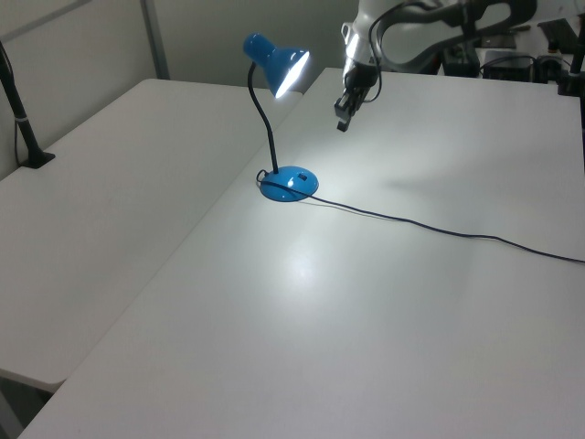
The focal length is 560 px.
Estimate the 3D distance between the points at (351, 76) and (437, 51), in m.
0.228
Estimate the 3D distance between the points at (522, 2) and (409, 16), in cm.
17.4
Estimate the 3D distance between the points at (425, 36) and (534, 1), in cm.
16.6
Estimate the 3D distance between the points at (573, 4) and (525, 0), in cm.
7.4
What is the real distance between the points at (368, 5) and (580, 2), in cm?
35.0
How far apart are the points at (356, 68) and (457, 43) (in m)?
0.252
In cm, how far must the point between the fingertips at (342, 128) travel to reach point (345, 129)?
1.3
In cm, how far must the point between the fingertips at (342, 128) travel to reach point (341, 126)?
1.7
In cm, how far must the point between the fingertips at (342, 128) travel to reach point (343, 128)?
1.9
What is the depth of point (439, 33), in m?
0.904
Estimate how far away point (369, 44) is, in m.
1.054
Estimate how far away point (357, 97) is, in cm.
115.7
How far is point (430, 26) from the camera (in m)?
0.905
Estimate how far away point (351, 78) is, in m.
1.120
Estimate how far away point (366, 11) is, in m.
1.021
